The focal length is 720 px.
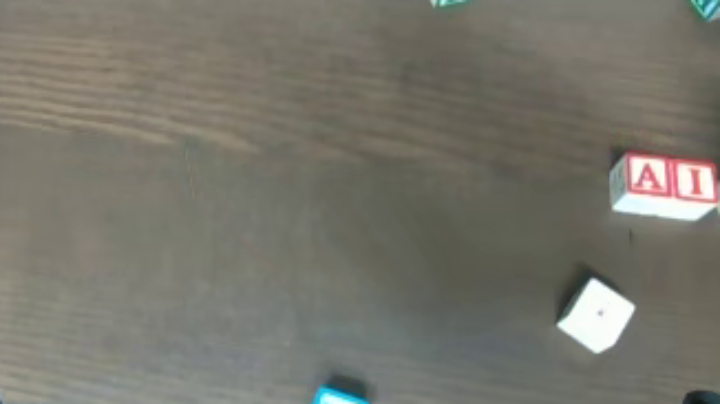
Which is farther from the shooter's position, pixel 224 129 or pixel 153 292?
pixel 224 129

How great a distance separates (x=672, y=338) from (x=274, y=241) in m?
0.262

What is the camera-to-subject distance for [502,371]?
0.453 m

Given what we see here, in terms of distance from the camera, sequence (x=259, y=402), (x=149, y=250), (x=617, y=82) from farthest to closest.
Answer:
1. (x=617, y=82)
2. (x=149, y=250)
3. (x=259, y=402)

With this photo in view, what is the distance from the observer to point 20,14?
535 mm

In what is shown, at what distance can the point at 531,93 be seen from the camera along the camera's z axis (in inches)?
20.83

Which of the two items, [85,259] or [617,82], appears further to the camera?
[617,82]

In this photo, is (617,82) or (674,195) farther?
(617,82)

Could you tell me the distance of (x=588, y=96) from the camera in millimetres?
531

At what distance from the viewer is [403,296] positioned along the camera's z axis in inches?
18.39

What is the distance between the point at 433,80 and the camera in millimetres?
530

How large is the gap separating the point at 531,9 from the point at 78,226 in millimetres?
371

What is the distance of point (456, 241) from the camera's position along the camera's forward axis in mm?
483

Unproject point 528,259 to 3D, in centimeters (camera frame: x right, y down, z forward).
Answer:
(11.1, 3.7, 48.1)

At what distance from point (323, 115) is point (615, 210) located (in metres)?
0.212

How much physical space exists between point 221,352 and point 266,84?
19.4 centimetres

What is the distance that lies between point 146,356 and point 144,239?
0.253 feet

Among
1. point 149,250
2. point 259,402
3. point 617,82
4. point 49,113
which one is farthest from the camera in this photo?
point 617,82

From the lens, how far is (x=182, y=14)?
0.541 meters

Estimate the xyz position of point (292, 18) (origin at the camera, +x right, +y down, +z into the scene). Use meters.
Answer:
(-0.052, -0.141, 0.545)

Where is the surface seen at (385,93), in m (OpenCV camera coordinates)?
(0.018, -0.079, 0.523)

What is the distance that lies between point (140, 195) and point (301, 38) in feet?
0.552

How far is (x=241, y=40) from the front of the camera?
0.535m
